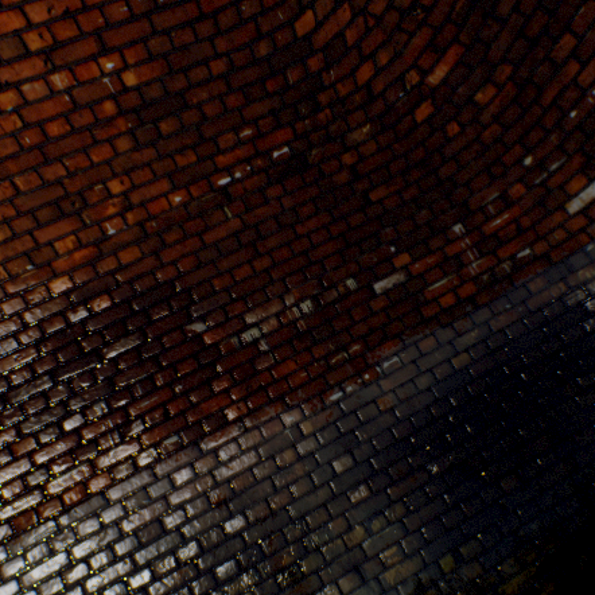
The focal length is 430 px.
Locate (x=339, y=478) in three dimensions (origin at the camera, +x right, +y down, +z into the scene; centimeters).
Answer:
(25, 105, 239)

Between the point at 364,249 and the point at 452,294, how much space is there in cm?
64

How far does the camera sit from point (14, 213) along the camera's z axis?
2427mm

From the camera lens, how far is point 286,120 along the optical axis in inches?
109

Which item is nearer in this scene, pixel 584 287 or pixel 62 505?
pixel 62 505

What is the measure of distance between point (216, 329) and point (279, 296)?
1.43 feet

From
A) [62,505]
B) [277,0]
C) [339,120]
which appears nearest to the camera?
[62,505]

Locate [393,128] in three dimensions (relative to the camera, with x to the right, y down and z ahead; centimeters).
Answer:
(63, -108, 292)

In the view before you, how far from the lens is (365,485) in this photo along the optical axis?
2382 mm

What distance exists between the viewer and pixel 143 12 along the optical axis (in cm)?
239

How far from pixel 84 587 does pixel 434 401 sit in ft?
7.20

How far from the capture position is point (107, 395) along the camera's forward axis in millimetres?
2447

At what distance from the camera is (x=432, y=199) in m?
2.93

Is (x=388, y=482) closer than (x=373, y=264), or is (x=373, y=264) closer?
(x=388, y=482)

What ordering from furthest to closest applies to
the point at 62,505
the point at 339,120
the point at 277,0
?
the point at 339,120 > the point at 277,0 > the point at 62,505

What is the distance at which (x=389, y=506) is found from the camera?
2346 millimetres

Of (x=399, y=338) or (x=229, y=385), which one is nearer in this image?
(x=229, y=385)

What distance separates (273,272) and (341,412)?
0.96 meters

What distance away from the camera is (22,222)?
8.01ft

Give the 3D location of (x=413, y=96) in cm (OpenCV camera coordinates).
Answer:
(73, -124, 284)

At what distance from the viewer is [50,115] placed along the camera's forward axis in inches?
93.9

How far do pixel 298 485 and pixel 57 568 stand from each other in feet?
4.42

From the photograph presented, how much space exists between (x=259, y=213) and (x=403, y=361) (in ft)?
4.22
